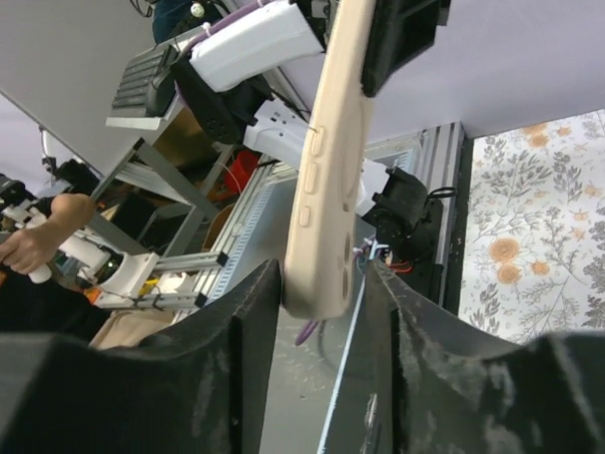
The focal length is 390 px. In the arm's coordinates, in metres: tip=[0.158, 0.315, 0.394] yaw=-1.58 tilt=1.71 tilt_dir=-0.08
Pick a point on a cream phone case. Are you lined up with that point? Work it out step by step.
Cream phone case: pixel (319, 266)
Going straight down, the gripper lands at: (319, 268)
Gap right in the picture: about 0.005 m
Gap up in the picture: about -0.007 m
Picture right, in the arm's axes = (cos(yaw), sin(yaw)) = (cos(-1.58), sin(-1.58)) = (-0.009, -1.000)
Picture up, in the arm's axes = (-sin(yaw), cos(yaw)) = (1.000, -0.009)
Move = gap right * picture right + gap up * picture up = 0.005 * (-0.009, -1.000) + (-0.007) * (1.000, -0.009) = (-0.007, -0.005) m
Goal = tip + move = (0.158, 0.315) + (-0.007, -0.005) = (0.151, 0.310) m
Distance to move = sqrt((-0.007)^2 + (-0.005)^2) = 0.009 m
Lined up (within 0.02 m)? 0.009 < 0.02, so yes
